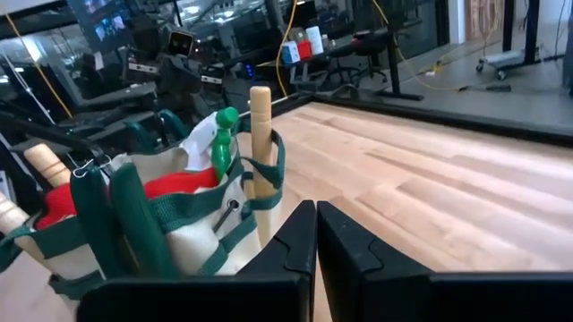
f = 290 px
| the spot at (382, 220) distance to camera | 32.2 cm |
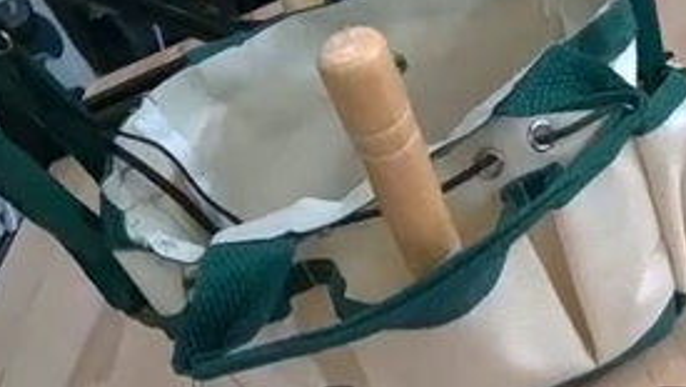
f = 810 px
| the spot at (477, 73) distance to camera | 33.6 cm |
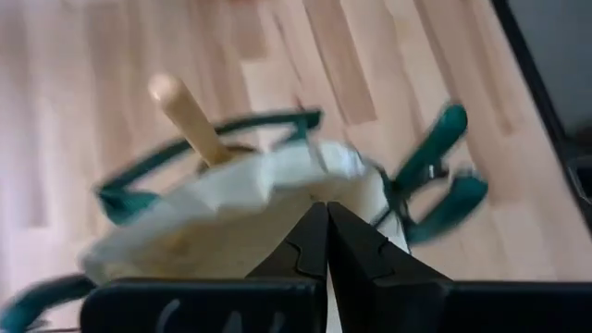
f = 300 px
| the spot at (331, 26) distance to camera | 35.7 cm |
